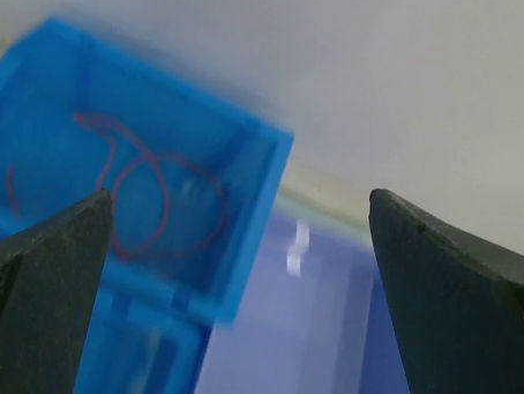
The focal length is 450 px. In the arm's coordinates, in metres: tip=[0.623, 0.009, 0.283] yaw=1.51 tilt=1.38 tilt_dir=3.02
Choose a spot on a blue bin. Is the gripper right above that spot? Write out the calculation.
Blue bin: pixel (17, 157)
Where the gripper would land: (164, 285)
Error right in the image ≈ -0.117 m
Error up in the image ≈ 0.116 m
Image right, in the arm's axes = (cos(yaw), sin(yaw)) = (cos(1.51), sin(1.51)) = (0.061, 0.998)
Image up, in the arm's axes = (-sin(yaw), cos(yaw)) = (-0.998, 0.061)
Move = error right × image right + error up × image up = -0.117 × (0.061, 0.998) + 0.116 × (-0.998, 0.061) = (-0.123, -0.110) m
Goal = tip + move = (0.623, 0.009) + (-0.123, -0.110) = (0.500, -0.101) m
Distance to move = √((-0.123)² + (-0.110)²) = 0.165 m
Lined up (within 0.02 m)? 0.165 ≥ 0.02, so no
